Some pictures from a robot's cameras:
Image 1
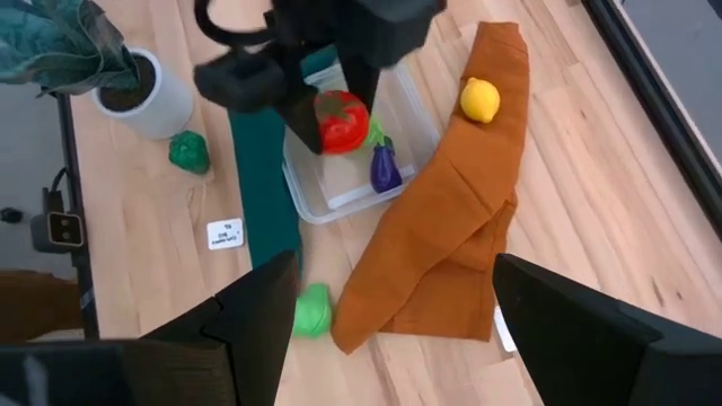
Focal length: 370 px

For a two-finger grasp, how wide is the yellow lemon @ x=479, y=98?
4.7cm

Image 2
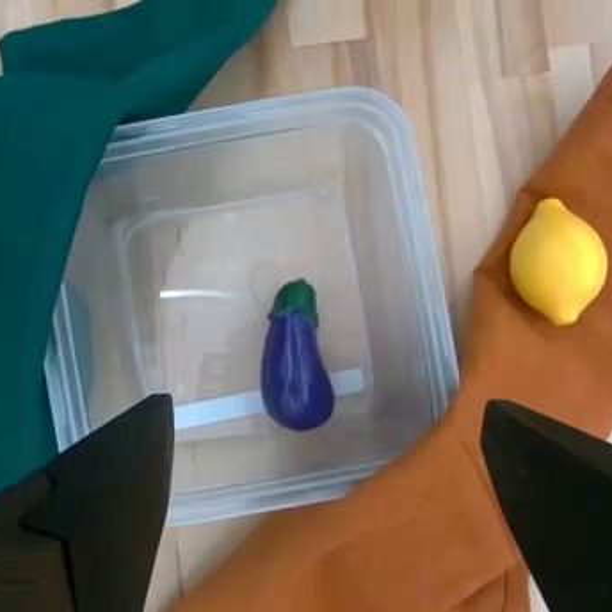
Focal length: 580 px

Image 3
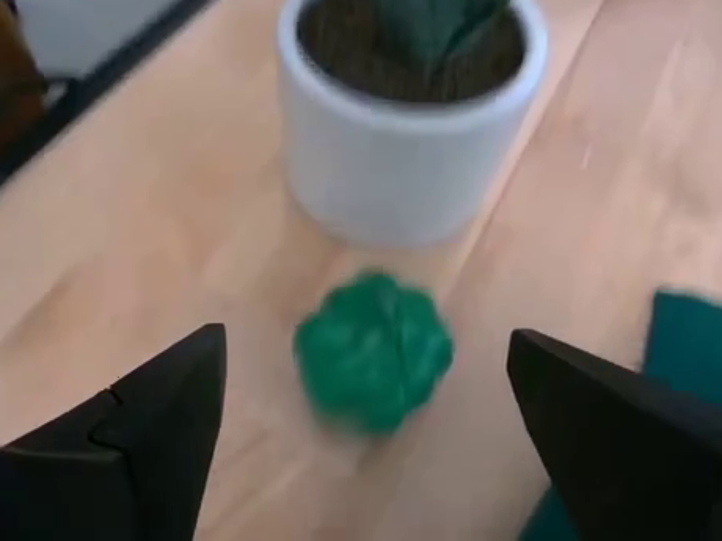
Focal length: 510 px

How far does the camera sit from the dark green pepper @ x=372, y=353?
14.2cm

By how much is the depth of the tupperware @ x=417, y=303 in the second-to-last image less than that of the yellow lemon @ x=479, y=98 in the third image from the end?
17.2cm

